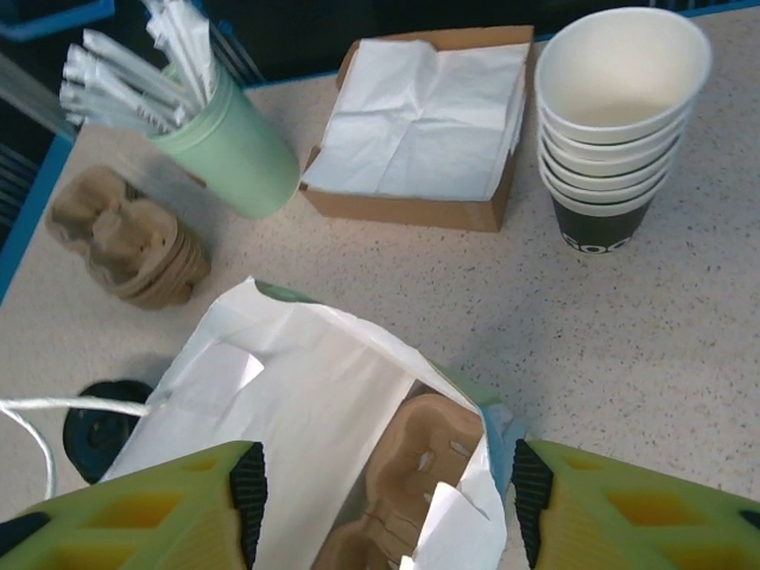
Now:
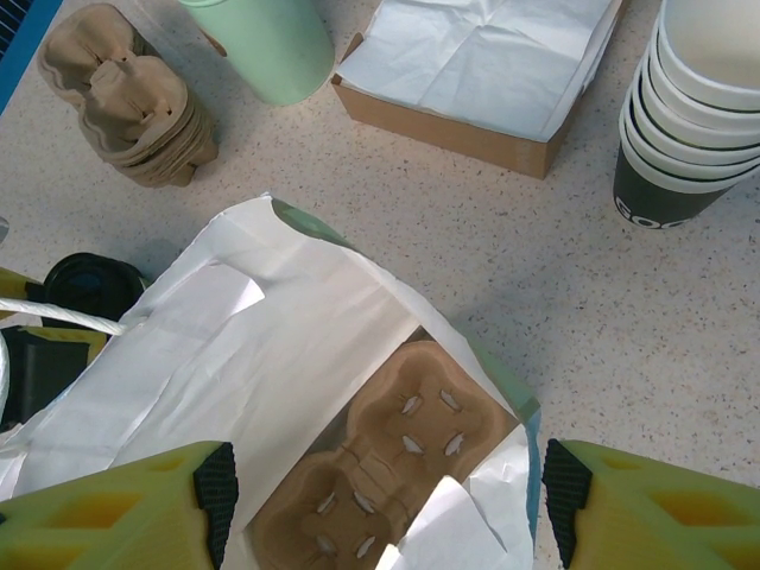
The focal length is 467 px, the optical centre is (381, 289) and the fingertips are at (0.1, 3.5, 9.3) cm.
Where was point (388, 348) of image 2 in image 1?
[390, 407]
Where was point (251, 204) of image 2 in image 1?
[239, 288]
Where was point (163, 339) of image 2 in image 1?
[183, 418]
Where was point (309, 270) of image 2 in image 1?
[299, 339]
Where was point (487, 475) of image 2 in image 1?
[472, 471]
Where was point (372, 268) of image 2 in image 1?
[354, 327]
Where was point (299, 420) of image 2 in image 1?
[320, 492]
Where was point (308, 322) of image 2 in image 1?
[308, 390]
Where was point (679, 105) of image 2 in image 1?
[575, 149]
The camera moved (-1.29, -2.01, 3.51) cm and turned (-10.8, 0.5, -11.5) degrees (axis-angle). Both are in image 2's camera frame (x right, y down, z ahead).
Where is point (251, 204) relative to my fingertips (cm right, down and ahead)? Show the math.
Same point in image 1: (239, 288)
Lens distortion: small
Corrected for the turn = (239, 288) rotated by (10.8, -0.5, 11.5) degrees = (243, 170)
Disparity in y = 170 - 204 = -34 px
Pixels from centre = 170 - 289 = -119 px
Depth = (focal length × move down - pixels from centre × move ahead) / disparity = (467 × (-2.01) - (-119) × 3.51) / (-34) = (-938.67 - (-417.69)) / (-34) = -520.98 / (-34) = 15.3 cm
Right of the camera = (x - centre x) × depth / focal length = (251 - 381) × 15.3 / 467 = -4.3 cm
Down from the camera = (y - centre y) × depth / focal length = (204 - 289) × 15.3 / 467 = -2.8 cm
Offset = (right, down, depth) - fingertips = (-4.3, -2.8, 15.3) - (0.1, 3.5, 9.3) = (-4.4, -6.3, 6.0) cm
Between the fingers? no
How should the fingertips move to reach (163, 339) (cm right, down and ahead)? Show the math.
Same point in image 1: (183, 418)
Lens distortion: small
Corrected for the turn = (183, 418) rotated by (10.8, -0.5, 11.5) degrees = (171, 287)
Disparity in y = 287 - 339 = -52 px
Pixels from centre = 287 - 289 = -2 px
Depth = (focal length × move down - pixels from centre × move ahead) / disparity = (467 × (-2.01) - (-2) × 3.51) / (-52) = (-938.67 - (-7.02)) / (-52) = -931.65 / (-52) = 17.9 cm
Right of the camera = (x - centre x) × depth / focal length = (163 - 381) × 17.9 / 467 = -8.4 cm
Down from the camera = (y - centre y) × depth / focal length = (339 - 289) × 17.9 / 467 = 1.9 cm
Offset = (right, down, depth) - fingertips = (-8.4, 1.9, 17.9) - (0.1, 3.5, 9.3) = (-8.5, -1.6, 8.6) cm
Between the fingers? no
